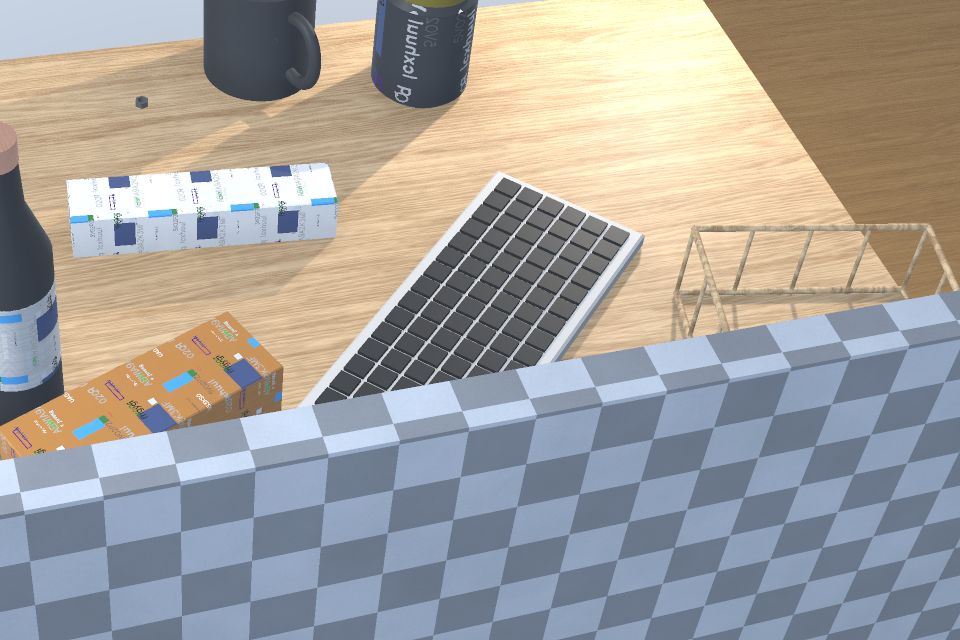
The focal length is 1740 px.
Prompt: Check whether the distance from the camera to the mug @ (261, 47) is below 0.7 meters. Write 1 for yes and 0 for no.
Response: 0

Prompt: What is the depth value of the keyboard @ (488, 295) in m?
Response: 1.28

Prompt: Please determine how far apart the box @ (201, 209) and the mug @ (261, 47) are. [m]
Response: 0.18

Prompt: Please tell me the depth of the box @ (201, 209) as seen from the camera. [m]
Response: 1.28

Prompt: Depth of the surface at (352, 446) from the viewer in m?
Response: 0.53

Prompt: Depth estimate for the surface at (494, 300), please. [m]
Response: 1.28

